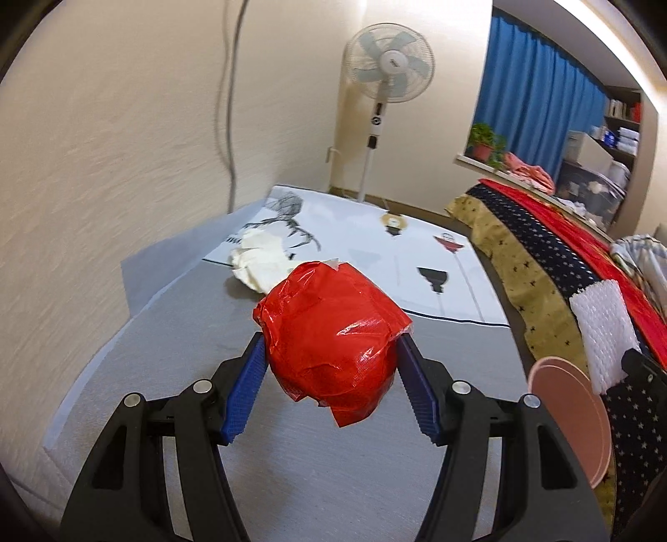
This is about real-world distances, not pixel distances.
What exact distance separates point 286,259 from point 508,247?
68.4 centimetres

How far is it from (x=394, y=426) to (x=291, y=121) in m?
0.648

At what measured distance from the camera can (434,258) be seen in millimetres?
456

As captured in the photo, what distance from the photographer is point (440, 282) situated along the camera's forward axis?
39.6 cm

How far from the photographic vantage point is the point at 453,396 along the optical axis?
0.225ft

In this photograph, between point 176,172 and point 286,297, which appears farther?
point 176,172

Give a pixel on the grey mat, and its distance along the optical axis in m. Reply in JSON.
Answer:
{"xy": [166, 375], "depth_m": 0.184}

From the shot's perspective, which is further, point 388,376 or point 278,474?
point 278,474

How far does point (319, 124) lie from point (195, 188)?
2.365 ft

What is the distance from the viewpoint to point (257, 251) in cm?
34.4

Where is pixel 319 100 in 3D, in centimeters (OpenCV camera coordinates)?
(-5.1, -59.4, 74.6)

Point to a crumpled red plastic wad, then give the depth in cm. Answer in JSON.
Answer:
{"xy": [329, 333], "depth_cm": 10.4}

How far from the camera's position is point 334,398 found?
9.5 centimetres

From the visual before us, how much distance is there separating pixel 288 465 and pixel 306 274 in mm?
150

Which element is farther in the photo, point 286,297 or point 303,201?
point 303,201

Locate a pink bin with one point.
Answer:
(571, 421)

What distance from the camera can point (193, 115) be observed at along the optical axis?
8.90 inches

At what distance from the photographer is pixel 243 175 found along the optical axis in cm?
41.0

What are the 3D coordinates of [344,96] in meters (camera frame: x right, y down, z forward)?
(0.058, -0.986, 1.194)

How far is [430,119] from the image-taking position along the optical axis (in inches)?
48.76
